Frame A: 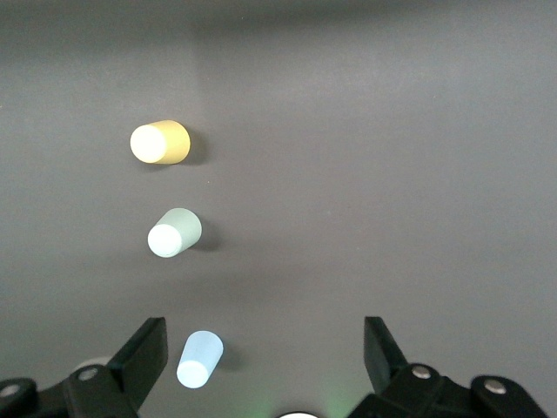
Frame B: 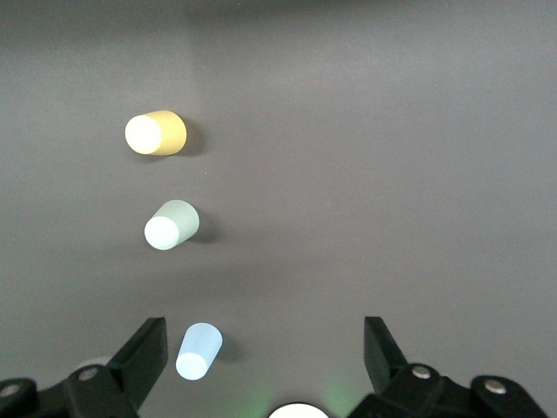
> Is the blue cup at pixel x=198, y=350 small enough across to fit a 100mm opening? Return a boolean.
true
